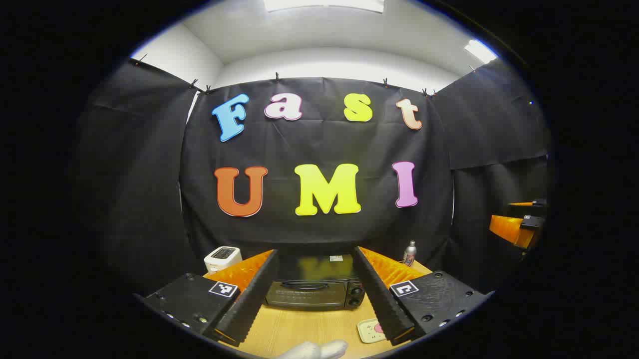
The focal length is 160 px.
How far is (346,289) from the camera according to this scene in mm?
352

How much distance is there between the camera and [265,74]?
0.83m

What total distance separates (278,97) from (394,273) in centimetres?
102.3

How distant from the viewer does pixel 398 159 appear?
0.82 meters

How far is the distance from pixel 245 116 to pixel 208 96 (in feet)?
1.40

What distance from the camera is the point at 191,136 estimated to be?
712 millimetres

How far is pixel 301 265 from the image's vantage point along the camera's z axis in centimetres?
47.1

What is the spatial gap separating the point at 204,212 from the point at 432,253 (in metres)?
1.43

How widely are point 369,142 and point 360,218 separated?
1.551 feet

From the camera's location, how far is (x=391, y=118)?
838 mm

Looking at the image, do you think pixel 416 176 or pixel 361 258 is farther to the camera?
pixel 416 176

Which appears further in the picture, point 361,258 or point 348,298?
point 348,298

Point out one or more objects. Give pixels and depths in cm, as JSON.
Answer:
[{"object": "white toaster", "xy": [223, 258], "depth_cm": 49.9}, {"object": "black electric oven", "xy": [312, 288], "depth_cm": 35.2}, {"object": "small bottle", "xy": [409, 253], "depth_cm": 57.4}]

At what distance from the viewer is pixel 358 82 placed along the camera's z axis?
33.78 inches

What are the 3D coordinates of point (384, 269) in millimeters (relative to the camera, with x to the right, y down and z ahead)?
(50, 74, 95)

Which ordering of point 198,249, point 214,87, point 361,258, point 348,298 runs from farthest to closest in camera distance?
point 214,87 > point 198,249 > point 348,298 > point 361,258

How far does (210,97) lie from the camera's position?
30.52 inches

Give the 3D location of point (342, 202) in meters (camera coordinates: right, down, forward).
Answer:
(0.124, 0.114, 0.797)
